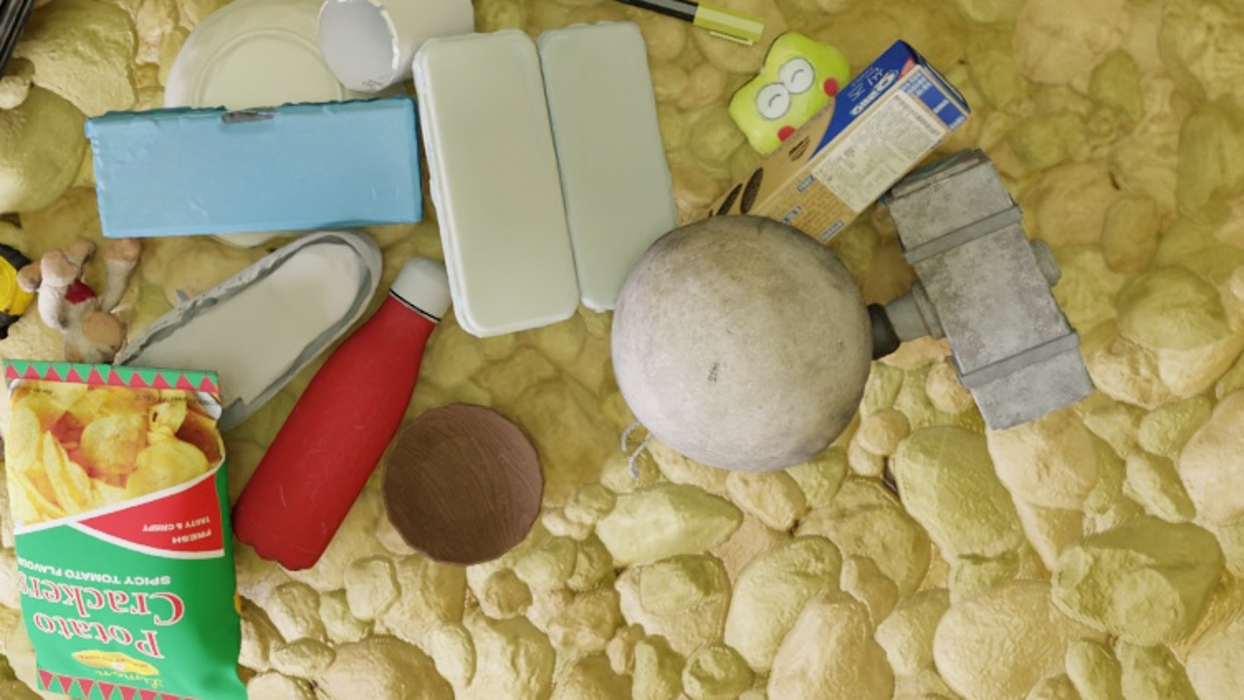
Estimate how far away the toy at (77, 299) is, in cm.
111.2
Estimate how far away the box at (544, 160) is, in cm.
106.0
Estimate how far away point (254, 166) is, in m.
1.040
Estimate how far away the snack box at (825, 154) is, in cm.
104.2
